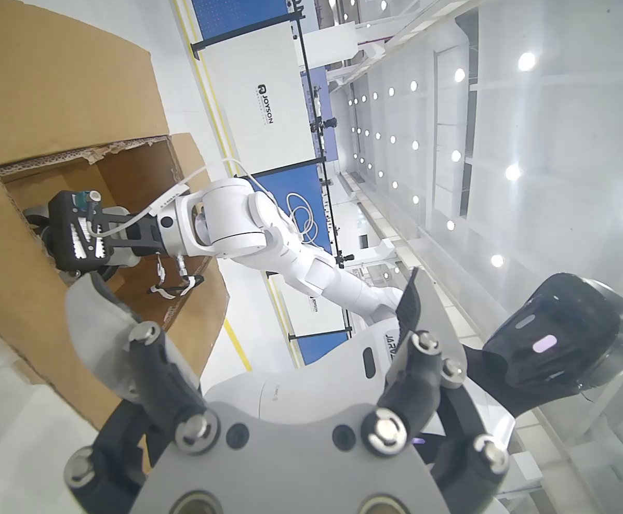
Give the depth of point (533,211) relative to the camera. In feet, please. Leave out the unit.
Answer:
13.7
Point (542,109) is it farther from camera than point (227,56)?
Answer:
yes
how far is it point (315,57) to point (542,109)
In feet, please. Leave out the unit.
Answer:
14.2
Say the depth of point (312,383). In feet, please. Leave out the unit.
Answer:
1.7
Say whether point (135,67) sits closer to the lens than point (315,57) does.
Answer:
yes
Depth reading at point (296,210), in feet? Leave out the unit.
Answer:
11.1
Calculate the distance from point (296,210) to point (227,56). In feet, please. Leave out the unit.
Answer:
6.0
